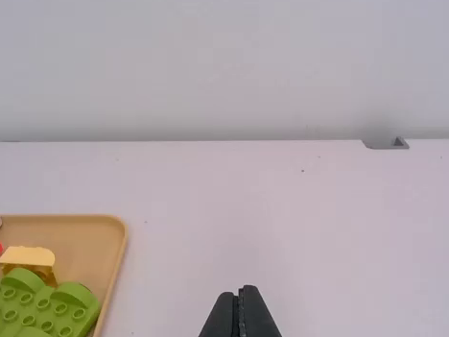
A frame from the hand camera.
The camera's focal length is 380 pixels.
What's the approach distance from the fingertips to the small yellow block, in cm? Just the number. 17.5
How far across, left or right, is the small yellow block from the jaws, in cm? 17.2 to the left
